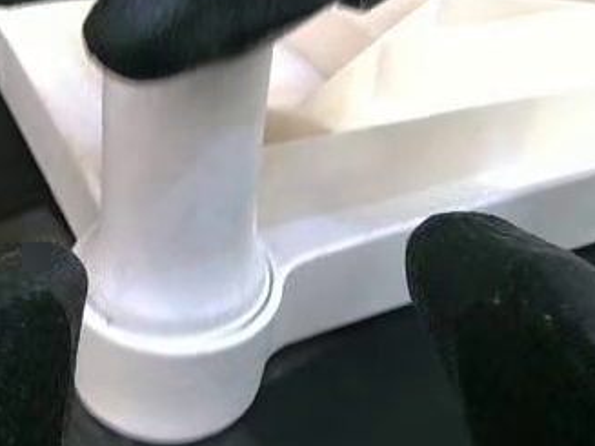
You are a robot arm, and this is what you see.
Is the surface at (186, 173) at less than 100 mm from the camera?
No.
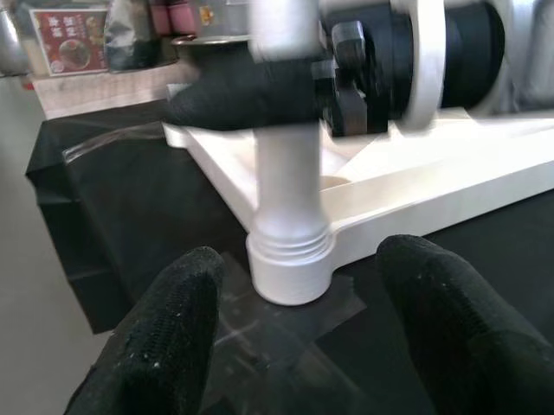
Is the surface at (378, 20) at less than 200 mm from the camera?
Yes.
